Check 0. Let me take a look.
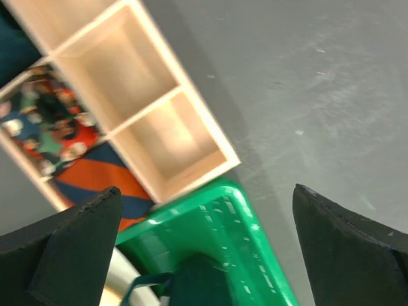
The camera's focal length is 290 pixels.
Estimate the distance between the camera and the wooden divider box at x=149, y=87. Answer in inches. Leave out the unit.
11.1
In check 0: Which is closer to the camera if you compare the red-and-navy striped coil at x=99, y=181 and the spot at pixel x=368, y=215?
red-and-navy striped coil at x=99, y=181
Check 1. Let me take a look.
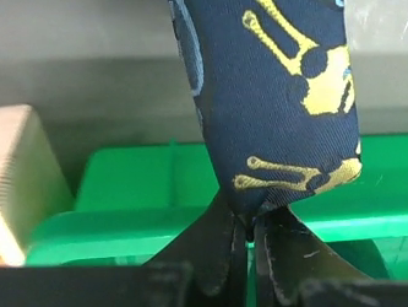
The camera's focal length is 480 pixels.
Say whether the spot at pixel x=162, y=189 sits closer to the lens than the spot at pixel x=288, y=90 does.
No
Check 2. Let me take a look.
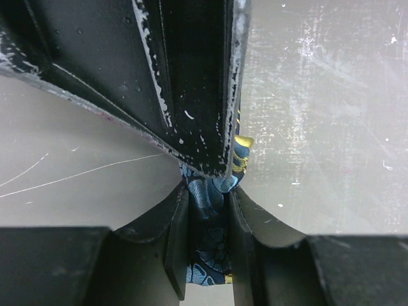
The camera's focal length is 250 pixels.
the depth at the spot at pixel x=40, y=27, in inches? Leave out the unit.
2.6
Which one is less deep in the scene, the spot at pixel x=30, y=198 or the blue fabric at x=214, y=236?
blue fabric at x=214, y=236
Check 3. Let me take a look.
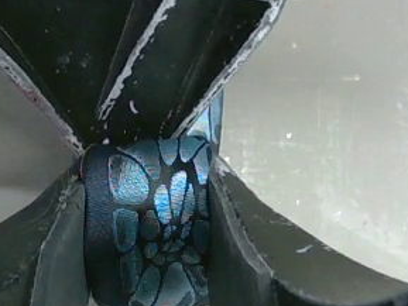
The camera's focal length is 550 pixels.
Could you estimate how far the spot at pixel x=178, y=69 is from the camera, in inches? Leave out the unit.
5.2
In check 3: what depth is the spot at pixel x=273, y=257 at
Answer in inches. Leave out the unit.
3.3
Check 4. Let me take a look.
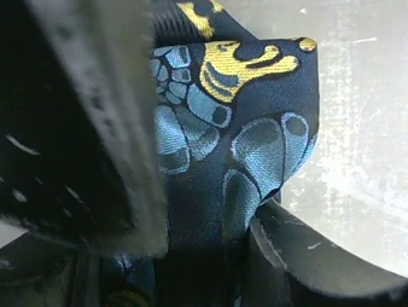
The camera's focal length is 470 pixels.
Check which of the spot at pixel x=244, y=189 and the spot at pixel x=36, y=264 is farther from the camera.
spot at pixel x=244, y=189
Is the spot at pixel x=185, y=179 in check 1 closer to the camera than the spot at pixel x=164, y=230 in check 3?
No
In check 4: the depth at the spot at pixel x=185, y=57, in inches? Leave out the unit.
4.2
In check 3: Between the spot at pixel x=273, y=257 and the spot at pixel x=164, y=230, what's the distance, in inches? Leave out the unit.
2.1
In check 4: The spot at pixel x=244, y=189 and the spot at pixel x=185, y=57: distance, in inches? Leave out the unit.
1.3
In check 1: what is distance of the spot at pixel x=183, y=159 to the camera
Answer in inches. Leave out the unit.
7.8
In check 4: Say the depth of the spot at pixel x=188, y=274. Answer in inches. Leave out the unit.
4.4
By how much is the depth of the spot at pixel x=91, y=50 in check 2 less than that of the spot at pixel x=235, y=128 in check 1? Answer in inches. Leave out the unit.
1.0
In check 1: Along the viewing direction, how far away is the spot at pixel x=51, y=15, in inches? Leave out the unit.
6.8
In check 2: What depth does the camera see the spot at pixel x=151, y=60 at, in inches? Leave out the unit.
2.8
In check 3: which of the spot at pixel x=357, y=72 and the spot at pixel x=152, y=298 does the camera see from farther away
spot at pixel x=357, y=72
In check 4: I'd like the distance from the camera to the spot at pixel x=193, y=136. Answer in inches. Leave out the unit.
4.0
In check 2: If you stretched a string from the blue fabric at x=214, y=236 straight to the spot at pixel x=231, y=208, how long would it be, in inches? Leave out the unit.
0.9
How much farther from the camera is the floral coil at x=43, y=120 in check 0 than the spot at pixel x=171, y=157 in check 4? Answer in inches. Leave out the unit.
4.3
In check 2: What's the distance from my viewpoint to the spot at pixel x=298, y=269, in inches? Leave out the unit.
1.5
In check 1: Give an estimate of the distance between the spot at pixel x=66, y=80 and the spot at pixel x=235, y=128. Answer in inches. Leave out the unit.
4.6
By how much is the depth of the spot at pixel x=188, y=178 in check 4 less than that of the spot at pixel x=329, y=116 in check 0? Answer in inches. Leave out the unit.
7.7
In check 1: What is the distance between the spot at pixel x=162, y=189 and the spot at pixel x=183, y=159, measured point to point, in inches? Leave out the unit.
0.9
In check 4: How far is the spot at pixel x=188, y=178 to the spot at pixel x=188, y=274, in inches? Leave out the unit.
1.0
